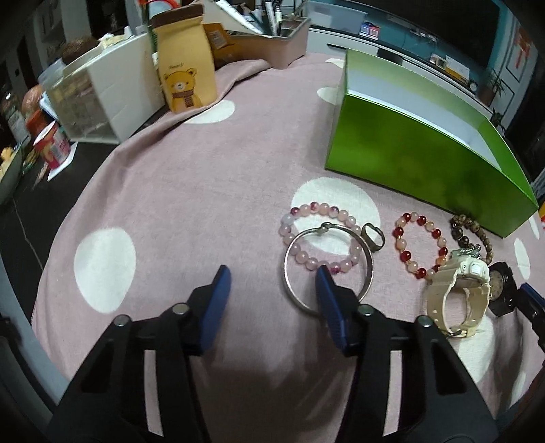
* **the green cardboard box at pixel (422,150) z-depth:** 12.3 cm
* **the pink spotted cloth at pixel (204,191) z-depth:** 15.9 cm
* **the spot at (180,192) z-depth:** 15.8 cm
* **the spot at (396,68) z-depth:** 20.9 cm
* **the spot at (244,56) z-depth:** 29.5 cm
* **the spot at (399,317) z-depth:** 11.1 cm
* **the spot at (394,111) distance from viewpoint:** 11.0 cm
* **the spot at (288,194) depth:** 16.0 cm
